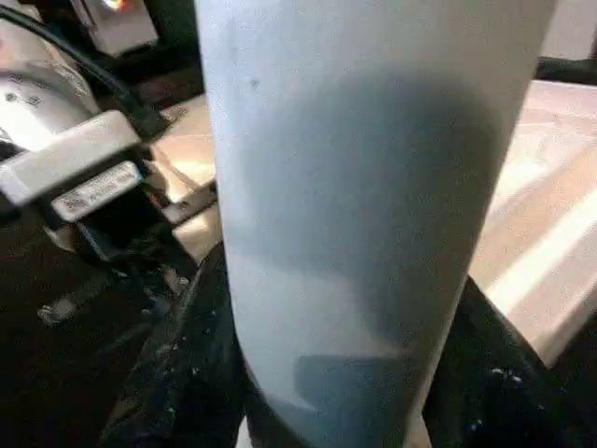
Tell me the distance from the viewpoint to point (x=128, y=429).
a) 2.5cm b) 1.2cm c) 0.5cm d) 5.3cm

d

